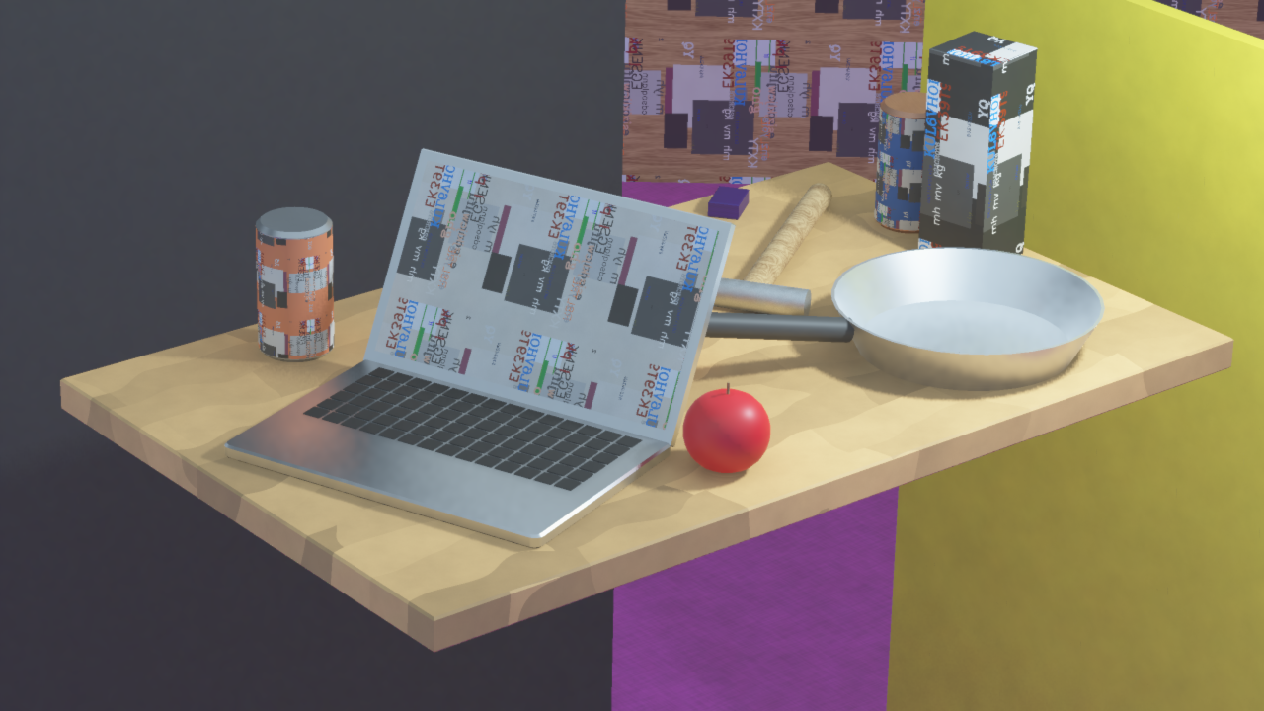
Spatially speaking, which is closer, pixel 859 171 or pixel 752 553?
pixel 752 553

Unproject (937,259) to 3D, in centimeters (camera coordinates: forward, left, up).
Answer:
(329.4, -27.7, 8.7)

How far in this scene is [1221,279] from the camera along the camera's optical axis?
3.417m

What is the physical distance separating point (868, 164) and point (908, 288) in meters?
2.813

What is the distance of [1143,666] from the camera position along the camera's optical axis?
3634 millimetres

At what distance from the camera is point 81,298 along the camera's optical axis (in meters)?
3.513

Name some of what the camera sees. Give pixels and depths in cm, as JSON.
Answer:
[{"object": "block", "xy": [728, 202], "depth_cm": 346.8}, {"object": "pan", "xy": [947, 317], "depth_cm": 325.6}]

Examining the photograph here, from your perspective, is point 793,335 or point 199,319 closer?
point 793,335

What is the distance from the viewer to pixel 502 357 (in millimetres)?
3067

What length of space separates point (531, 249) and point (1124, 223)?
708mm

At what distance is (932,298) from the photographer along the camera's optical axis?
10.793ft

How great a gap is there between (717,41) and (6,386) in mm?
2665

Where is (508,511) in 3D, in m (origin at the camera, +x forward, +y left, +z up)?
(2.866, 0.098, -0.123)

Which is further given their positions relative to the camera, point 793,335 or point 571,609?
point 571,609

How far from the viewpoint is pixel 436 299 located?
310.3 cm

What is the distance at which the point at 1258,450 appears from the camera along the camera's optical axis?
3433 millimetres

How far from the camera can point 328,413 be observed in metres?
3.026

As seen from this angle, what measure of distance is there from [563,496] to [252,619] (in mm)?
973
